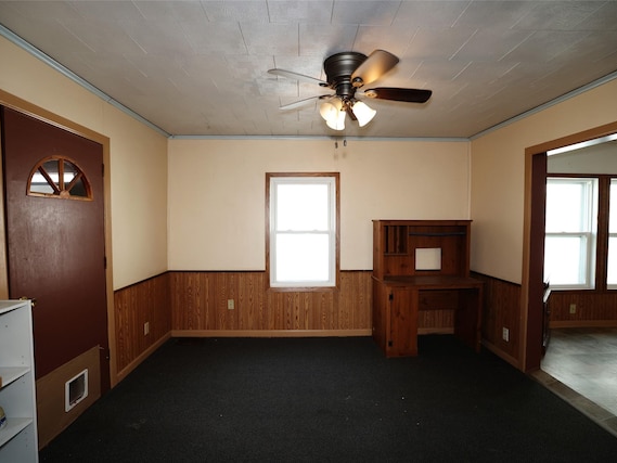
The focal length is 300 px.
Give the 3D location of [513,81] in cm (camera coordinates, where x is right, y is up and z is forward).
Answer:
(160, 117, 234)

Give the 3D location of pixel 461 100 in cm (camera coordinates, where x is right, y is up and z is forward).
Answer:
(138, 119, 271)

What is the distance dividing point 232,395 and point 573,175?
5156 millimetres

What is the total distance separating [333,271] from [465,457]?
2.31m

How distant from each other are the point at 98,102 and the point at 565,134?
4000mm

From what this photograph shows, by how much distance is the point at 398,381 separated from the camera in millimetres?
2835

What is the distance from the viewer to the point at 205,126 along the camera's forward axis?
11.2 ft

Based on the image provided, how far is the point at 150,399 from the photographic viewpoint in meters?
2.51

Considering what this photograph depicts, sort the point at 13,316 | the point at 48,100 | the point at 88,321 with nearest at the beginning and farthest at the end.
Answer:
the point at 13,316, the point at 48,100, the point at 88,321

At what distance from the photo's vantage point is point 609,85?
224cm

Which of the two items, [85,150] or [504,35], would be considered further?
[85,150]

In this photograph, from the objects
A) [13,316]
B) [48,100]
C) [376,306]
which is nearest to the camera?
[13,316]

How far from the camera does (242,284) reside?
3.85 metres

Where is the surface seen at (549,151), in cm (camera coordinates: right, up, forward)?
(223, 74, 279)

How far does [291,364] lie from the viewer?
3140 mm

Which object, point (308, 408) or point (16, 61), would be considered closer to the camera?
point (16, 61)

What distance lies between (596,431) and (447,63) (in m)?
2.83

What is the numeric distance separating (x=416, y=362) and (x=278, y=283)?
187 cm

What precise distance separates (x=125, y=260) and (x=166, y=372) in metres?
1.19

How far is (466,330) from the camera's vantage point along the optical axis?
3.66 metres

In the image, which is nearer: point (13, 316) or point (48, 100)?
point (13, 316)

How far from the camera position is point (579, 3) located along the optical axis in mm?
1501

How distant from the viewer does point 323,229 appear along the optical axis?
3943 mm
